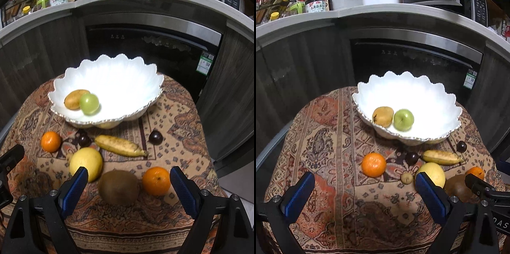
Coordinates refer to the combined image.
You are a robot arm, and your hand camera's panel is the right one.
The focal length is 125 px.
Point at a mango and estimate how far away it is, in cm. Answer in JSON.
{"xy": [383, 116], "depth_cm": 27.0}
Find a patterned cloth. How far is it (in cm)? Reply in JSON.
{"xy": [336, 142], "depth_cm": 28.7}
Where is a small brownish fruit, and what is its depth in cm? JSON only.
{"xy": [406, 178], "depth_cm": 20.5}
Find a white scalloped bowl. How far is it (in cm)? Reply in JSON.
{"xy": [433, 113], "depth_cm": 31.3}
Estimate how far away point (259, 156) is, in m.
0.336
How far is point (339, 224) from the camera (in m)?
0.172
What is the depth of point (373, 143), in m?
0.279
